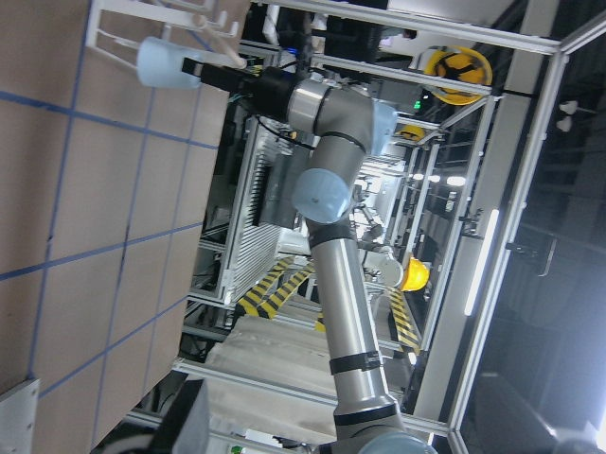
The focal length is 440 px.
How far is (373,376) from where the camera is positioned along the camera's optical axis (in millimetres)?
616

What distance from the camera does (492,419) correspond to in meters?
0.13

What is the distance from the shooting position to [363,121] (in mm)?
607

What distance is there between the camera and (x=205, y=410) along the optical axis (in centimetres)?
15.3

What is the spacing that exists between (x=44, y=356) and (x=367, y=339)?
57.5 cm

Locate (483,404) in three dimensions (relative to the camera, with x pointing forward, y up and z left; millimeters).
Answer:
(139, -57, -56)

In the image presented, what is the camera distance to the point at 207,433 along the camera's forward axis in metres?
0.16

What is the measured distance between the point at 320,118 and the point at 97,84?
15.87 inches

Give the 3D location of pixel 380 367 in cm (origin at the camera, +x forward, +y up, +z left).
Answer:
(64.6, -20.8, -10.7)

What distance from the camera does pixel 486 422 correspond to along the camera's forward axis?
0.448ft

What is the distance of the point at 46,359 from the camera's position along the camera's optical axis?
0.78 m

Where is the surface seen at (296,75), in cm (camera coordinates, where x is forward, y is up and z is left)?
(70.8, 24.5, 1.7)

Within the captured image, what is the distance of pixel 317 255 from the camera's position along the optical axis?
674 millimetres

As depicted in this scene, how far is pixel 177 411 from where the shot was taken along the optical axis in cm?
12.4
